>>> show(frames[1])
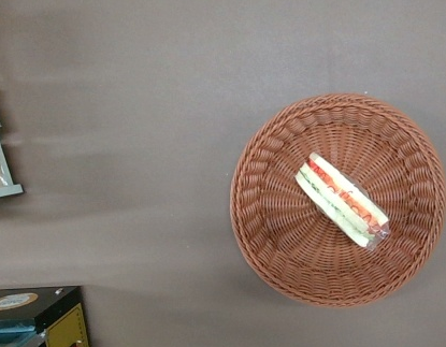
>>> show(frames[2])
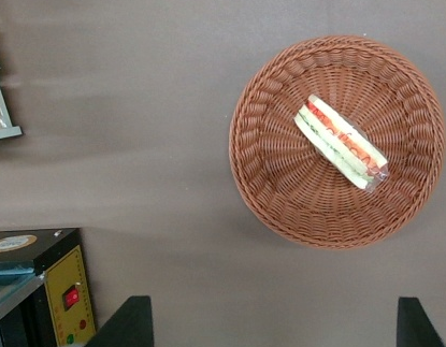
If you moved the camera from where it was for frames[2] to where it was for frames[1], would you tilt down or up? Up
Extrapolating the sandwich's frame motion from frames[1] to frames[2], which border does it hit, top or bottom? Top
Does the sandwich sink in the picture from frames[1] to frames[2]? No
